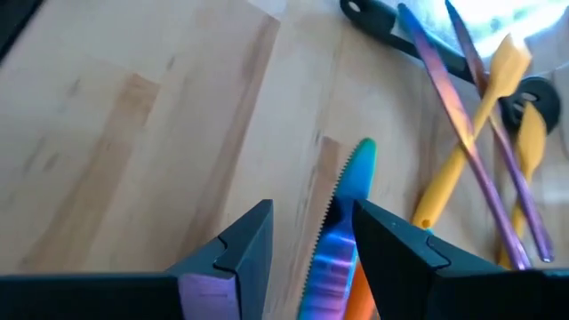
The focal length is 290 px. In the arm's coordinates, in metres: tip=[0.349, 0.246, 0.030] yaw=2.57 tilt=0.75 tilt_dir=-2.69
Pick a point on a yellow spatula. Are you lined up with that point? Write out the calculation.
Yellow spatula: at (512, 57)
Spot straight below the gripper: (275, 216)
Offset right in the image ≈ 0.203 m
Offset up in the image ≈ 0.136 m
Image right, in the arm's axes = (cos(yaw), sin(yaw)) = (cos(2.57), sin(2.57)) = (-0.841, 0.541)
Image up, in the arm's axes = (-sin(yaw), cos(yaw)) = (-0.541, -0.841)
Move = offset right * image right + offset up * image up = 0.203 * (-0.841, 0.541) + 0.136 * (-0.541, -0.841) = (-0.244, -0.005) m
New position = tip + move = (0.349, 0.246) + (-0.244, -0.005) = (0.105, 0.241) m
Distance to move = sqrt((-0.244)^2 + (-0.005)^2) = 0.244 m
Lined up (within 0.02 m)? 0.244 >= 0.02, so no
